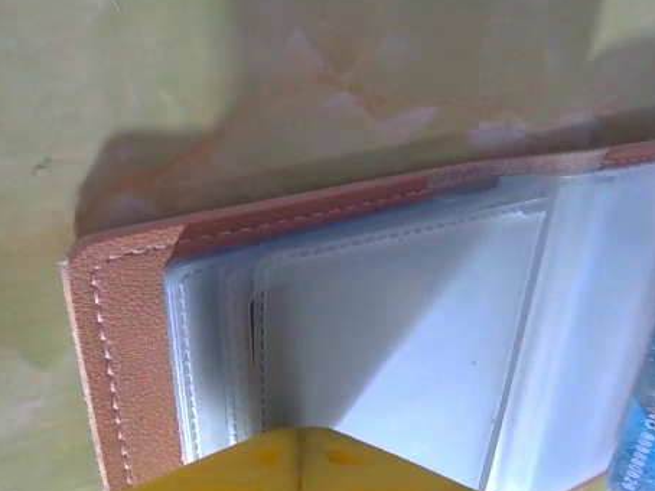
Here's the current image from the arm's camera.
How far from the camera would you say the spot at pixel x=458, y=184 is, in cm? 9.9 cm.
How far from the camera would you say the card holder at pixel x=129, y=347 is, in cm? 7.5 cm.
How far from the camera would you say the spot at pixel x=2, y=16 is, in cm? 5.9 cm.
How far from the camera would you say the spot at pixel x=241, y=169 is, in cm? 8.1 cm.
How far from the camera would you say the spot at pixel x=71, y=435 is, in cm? 8.4 cm.
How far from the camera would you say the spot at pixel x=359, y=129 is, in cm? 8.9 cm.
